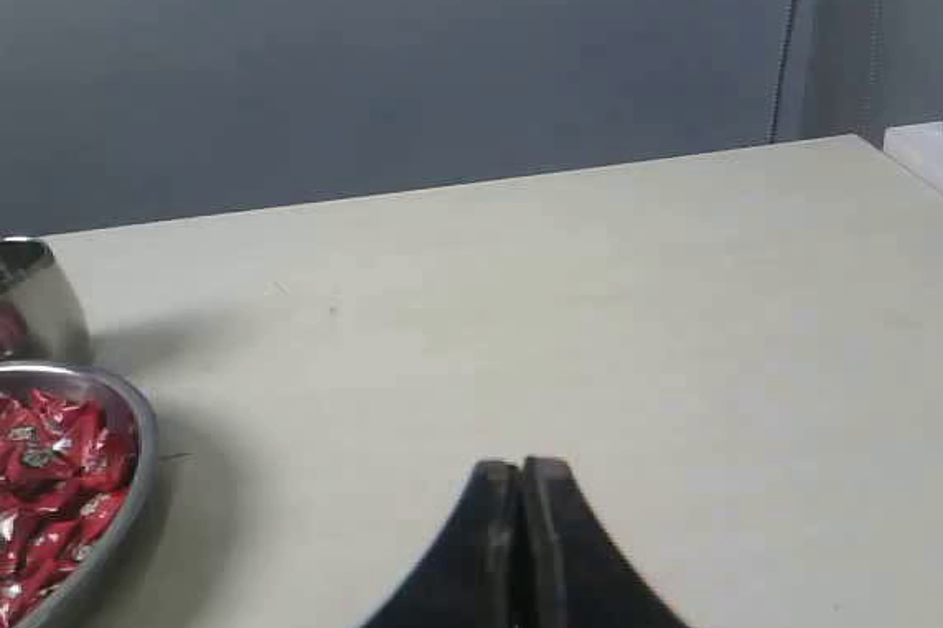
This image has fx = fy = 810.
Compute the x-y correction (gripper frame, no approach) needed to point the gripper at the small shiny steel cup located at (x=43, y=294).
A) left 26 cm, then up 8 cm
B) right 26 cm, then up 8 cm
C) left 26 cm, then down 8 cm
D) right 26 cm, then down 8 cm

C)

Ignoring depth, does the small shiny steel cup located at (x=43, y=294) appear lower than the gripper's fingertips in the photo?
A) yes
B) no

B)

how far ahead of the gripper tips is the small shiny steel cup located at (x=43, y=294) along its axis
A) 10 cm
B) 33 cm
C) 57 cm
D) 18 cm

B)

